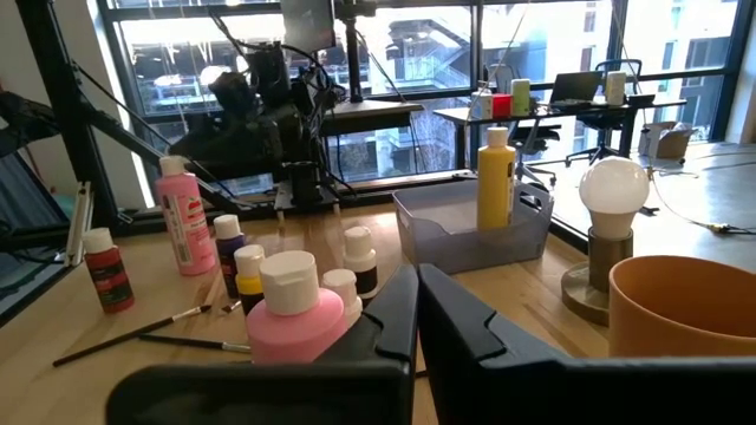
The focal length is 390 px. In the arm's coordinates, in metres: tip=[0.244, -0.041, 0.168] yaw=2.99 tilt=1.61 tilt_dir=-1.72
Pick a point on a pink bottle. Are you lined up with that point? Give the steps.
Pink bottle: pixel (295, 320)
Spot straight below the gripper: below the picture
Gap right in the picture ≈ -0.059 m
Gap up in the picture ≈ 0.059 m
Picture right, in the arm's axes = (cos(yaw), sin(yaw)) = (cos(2.99), sin(2.99)) = (-0.989, 0.151)
Picture up, in the arm's axes = (-sin(yaw), cos(yaw)) = (-0.151, -0.989)
Move = gap right × picture right + gap up × picture up = -0.059 × (-0.989, 0.151) + 0.059 × (-0.151, -0.989) = (0.049, -0.067) m
Goal = tip + move = (0.244, -0.041) + (0.049, -0.067) = (0.293, -0.108) m
Distance to move = √(0.049² + (-0.067)²) = 0.083 m
Lined up (within 0.02 m)? 0.083 ≥ 0.02, so no
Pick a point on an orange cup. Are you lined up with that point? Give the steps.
Orange cup: pixel (680, 296)
Spot straight below the gripper: below the picture
Gap right in the picture ≈ 0.172 m
Gap up in the picture ≈ 0.121 m
Picture right, in the arm's axes = (cos(yaw), sin(yaw)) = (cos(2.99), sin(2.99)) = (-0.989, 0.151)
Picture up, in the arm's axes = (-sin(yaw), cos(yaw)) = (-0.151, -0.989)
Move = gap right × picture right + gap up × picture up = 0.172 × (-0.989, 0.151) + 0.121 × (-0.151, -0.989) = (-0.188, -0.094) m
Goal = tip + move = (0.244, -0.041) + (-0.188, -0.094) = (0.056, -0.135) m
Distance to move = √((-0.188)² + (-0.094)²) = 0.210 m
Lined up (within 0.02 m)? 0.210 ≥ 0.02, so no
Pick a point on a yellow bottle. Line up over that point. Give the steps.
Yellow bottle: pixel (497, 154)
Spot straight below the gripper: below the picture
Gap right in the picture ≈ 0.122 m
Gap up in the picture ≈ 0.381 m
Picture right, in the arm's axes = (cos(yaw), sin(yaw)) = (cos(2.99), sin(2.99)) = (-0.989, 0.151)
Picture up, in the arm's axes = (-sin(yaw), cos(yaw)) = (-0.151, -0.989)
Move = gap right × picture right + gap up × picture up = 0.122 × (-0.989, 0.151) + 0.381 × (-0.151, -0.989) = (-0.178, -0.358) m
Goal = tip + move = (0.244, -0.041) + (-0.178, -0.358) = (0.066, -0.399) m
Distance to move = √((-0.178)² + (-0.358)²) = 0.400 m
Lined up before the move (within 0.02 m)? 0.400 ≥ 0.02, so no
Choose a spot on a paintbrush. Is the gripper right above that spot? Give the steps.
Paintbrush: pixel (197, 311)
Spot straight below the gripper: below the picture
Gap right in the picture ≈ -0.249 m
Gap up in the picture ≈ 0.289 m
Picture right, in the arm's axes = (cos(yaw), sin(yaw)) = (cos(2.99), sin(2.99)) = (-0.989, 0.151)
Picture up, in the arm's axes = (-sin(yaw), cos(yaw)) = (-0.151, -0.989)
Move = gap right × picture right + gap up × picture up = -0.249 × (-0.989, 0.151) + 0.289 × (-0.151, -0.989) = (0.203, -0.323) m
Goal = tip + move = (0.244, -0.041) + (0.203, -0.323) = (0.447, -0.364) m
Distance to move = √(0.203² + (-0.323)²) = 0.381 m
Lined up (within 0.02 m)? 0.381 ≥ 0.02, so no
